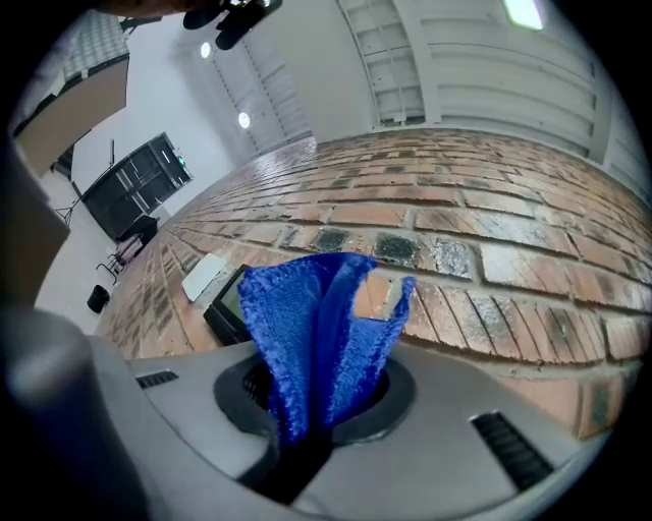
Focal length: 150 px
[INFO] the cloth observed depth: 7.2 centimetres.
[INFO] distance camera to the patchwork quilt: Patchwork quilt not found.
